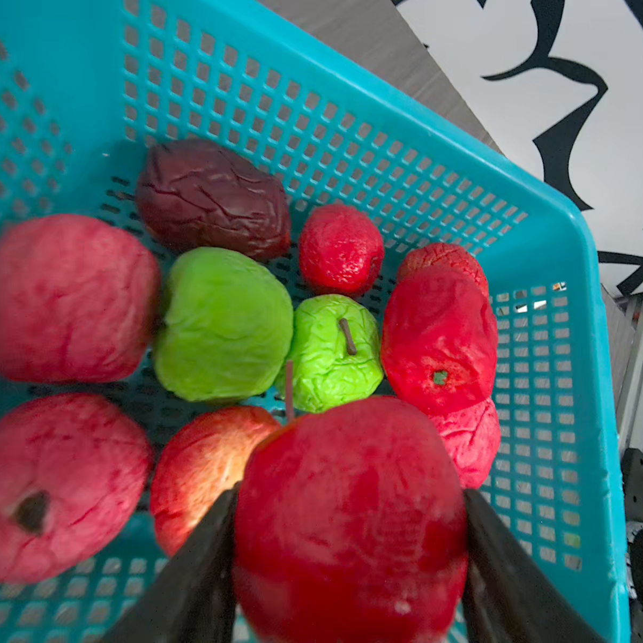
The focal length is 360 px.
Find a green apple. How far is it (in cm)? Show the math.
Pixel: (227, 309)
Endpoints: (163, 317), (290, 338)
Span in pixels = sqrt((290 - 163)^2 + (338 - 317)^2) = 129 px
Actual span ≈ 5.7 cm
Depth = focal length * actual span / span in pixels = 360 * 5.7 / 129 = 15.9 cm
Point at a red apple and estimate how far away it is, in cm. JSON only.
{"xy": [202, 461], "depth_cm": 14.6}
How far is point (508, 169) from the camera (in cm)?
20.6
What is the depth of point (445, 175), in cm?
20.7
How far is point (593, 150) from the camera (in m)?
0.41
